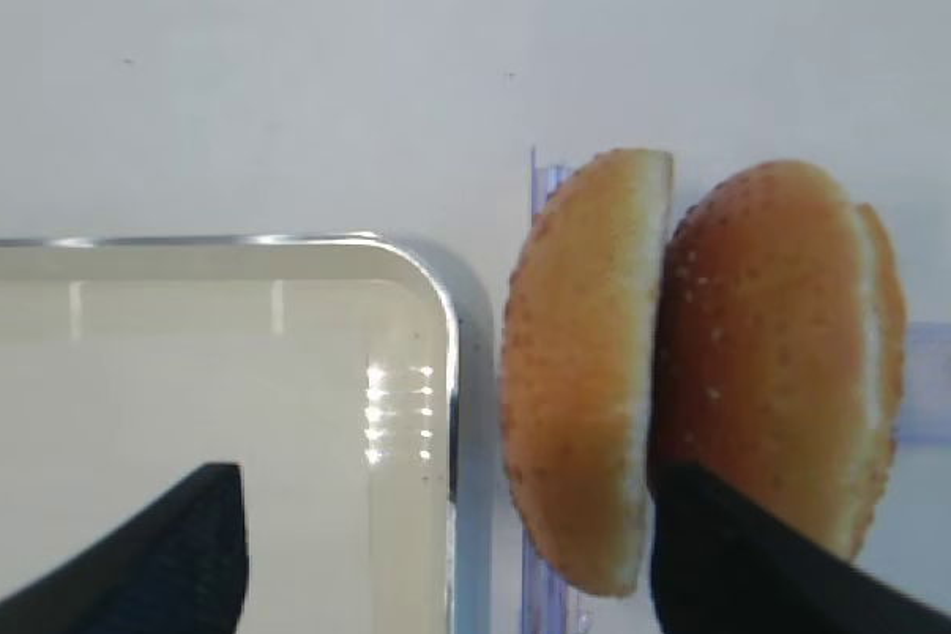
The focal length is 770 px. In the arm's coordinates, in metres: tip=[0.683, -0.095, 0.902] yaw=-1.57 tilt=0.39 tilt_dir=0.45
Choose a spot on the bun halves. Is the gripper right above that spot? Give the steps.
Bun halves: at (696, 365)
Going straight down, the gripper lands at: (511, 428)
Error right in the picture: about 0.042 m
Error up in the picture: about 0.023 m
Picture right, in the arm's axes = (cos(yaw), sin(yaw)) = (cos(-1.57), sin(-1.57)) = (0.001, -1.000)
Picture up, in the arm's axes = (-sin(yaw), cos(yaw)) = (1.000, 0.001)
Move = error right * picture right + error up * picture up = 0.042 * (0.001, -1.000) + 0.023 * (1.000, 0.001) = (0.023, -0.042) m
Target = tip + move = (0.683, -0.095) + (0.023, -0.042) = (0.706, -0.137) m
Length of the move = sqrt(0.023^2 + (-0.042)^2) = 0.048 m
Lined up (within 0.02 m)? 0.048 >= 0.02, so no
